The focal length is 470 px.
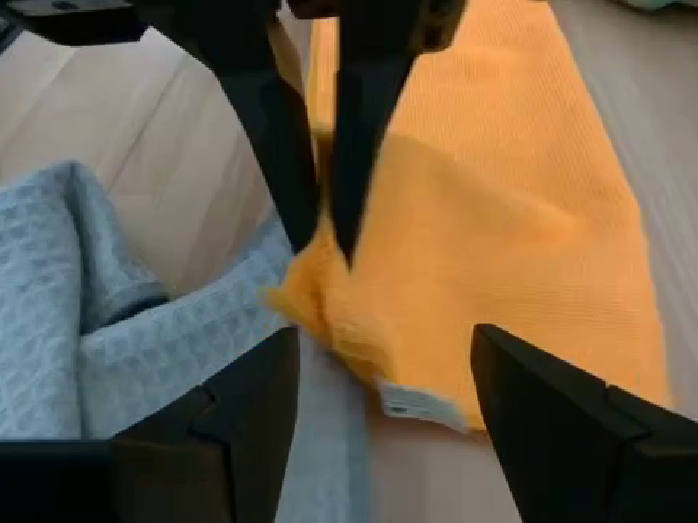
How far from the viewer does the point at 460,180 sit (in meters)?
0.21

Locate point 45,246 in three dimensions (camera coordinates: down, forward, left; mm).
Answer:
(-5, 161, 106)

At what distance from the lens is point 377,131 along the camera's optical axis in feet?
0.43

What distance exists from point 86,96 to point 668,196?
0.992 ft

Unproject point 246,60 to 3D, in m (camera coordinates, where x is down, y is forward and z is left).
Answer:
(-0.053, 0.123, 0.027)

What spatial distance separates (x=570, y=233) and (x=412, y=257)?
70 mm

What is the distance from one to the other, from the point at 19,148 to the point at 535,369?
262mm

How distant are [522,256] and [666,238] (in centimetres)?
6.9

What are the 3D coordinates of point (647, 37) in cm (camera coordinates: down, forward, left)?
(-14.0, 29.5, -18.6)

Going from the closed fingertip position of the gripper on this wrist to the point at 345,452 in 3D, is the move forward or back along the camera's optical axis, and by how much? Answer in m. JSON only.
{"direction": "forward", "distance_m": 0.037}

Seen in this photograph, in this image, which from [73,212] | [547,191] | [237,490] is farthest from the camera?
[547,191]

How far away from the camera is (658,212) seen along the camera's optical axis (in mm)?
213

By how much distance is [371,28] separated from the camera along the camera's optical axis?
0.12 m

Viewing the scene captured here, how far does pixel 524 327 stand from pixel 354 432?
74mm

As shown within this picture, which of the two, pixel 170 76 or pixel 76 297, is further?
pixel 170 76

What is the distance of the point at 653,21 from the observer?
0.31m

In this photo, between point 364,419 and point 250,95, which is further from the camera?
point 364,419

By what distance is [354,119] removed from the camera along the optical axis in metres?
0.13

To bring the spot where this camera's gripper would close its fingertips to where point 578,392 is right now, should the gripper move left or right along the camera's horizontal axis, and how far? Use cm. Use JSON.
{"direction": "right", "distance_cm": 2.6}

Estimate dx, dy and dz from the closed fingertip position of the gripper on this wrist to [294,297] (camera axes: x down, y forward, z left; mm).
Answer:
(-8, 34, 25)

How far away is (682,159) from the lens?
233mm

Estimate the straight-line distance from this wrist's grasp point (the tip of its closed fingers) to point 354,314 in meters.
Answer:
0.04

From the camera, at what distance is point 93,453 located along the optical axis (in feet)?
0.11

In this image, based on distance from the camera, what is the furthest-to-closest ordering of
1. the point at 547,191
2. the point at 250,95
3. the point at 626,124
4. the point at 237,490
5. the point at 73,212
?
the point at 626,124 → the point at 547,191 → the point at 73,212 → the point at 250,95 → the point at 237,490

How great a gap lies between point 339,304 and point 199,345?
0.181 feet

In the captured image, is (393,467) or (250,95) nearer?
(250,95)

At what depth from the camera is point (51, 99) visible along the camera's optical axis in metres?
0.26
